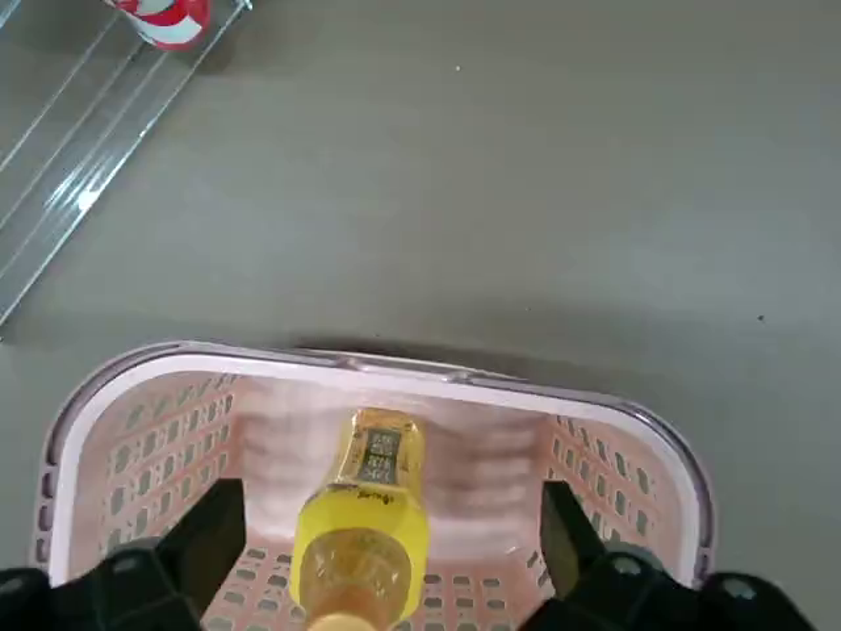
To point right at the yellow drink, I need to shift 1.8 centimetres left and 4.3 centimetres down.
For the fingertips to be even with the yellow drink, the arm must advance 5.9 centimetres.
